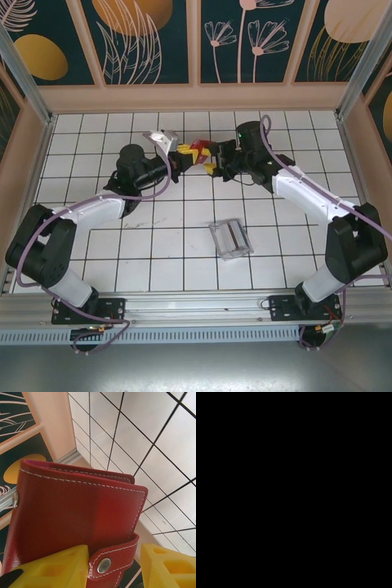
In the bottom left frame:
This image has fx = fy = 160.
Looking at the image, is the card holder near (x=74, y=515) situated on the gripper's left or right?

Left.

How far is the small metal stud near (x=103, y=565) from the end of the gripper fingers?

1.0 cm.

